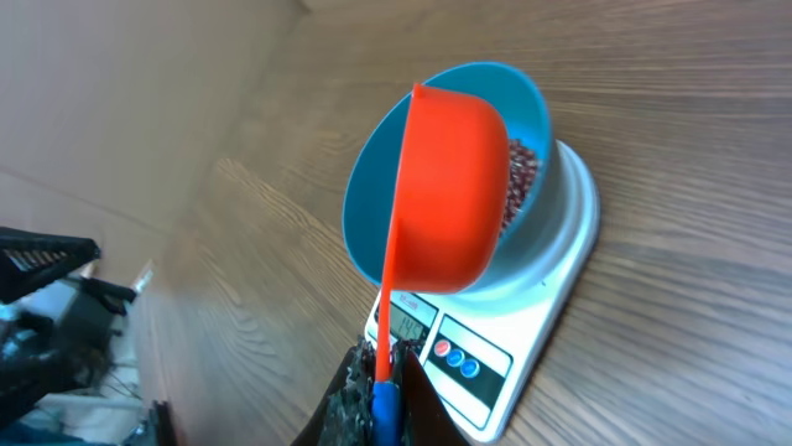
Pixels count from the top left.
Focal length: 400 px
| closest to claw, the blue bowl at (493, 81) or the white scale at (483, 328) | white scale |
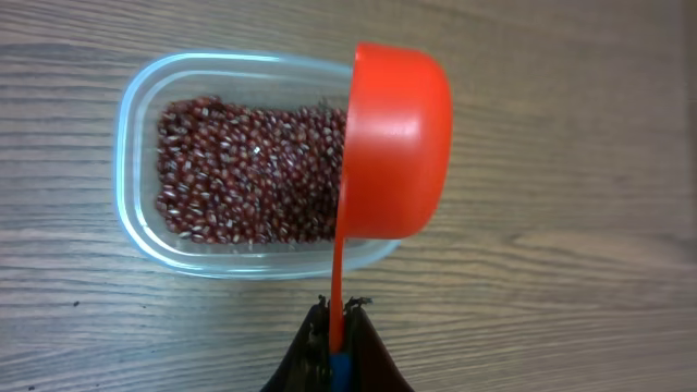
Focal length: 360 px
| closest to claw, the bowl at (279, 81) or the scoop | scoop |
